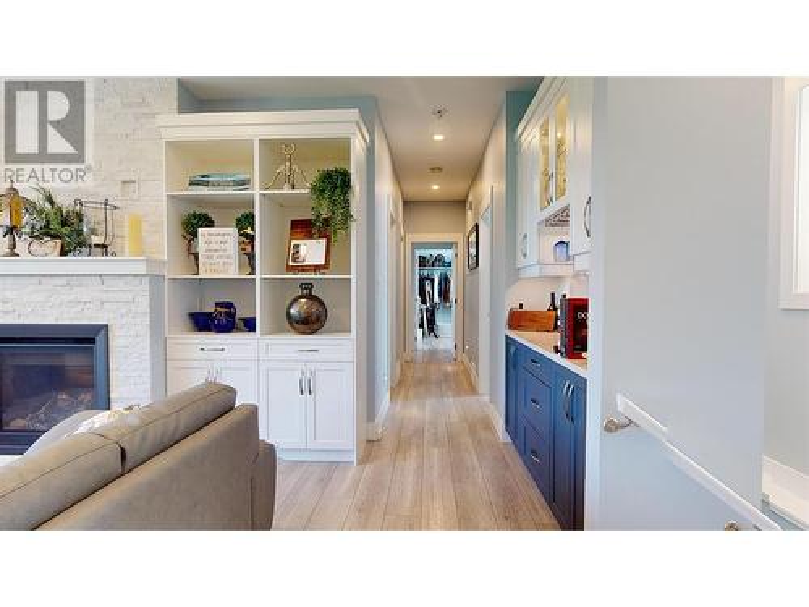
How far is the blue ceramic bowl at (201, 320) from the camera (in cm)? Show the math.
Endpoints: (188, 316), (212, 316)
Real span ≈ 18.5 cm
Apparent span = 212 − 188 = 24 px
Focal length ≈ 420 px
Distance from the camera = focal length × real span ÷ apparent span = 420 × 18.5 ÷ 24 = 323.8 cm
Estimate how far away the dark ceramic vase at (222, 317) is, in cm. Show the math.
Endpoints: (223, 300), (223, 333)
Real span ≈ 24.9 cm
Apparent span = 333 − 300 = 33 px
Distance from the camera = focal length × real span ÷ apparent span = 420 × 24.9 ÷ 33 = 316.9 cm
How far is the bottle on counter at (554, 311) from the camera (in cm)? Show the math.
Endpoints: (551, 291), (554, 330)
Real span ≈ 31.7 cm
Apparent span = √((554 − 551)² + (330 − 291)²) = 39 px
Distance from the camera = focal length × real span ÷ apparent span = 420 × 31.7 ÷ 39 = 341.4 cm
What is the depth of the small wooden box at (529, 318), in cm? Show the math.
Endpoints: (507, 319), (556, 321)
Real span ≈ 39.3 cm
Apparent span = √((556 − 507)² + (321 − 319)²) = 49 px
Distance from the camera = focal length × real span ÷ apparent span = 420 × 39.3 ÷ 49 = 336.9 cm
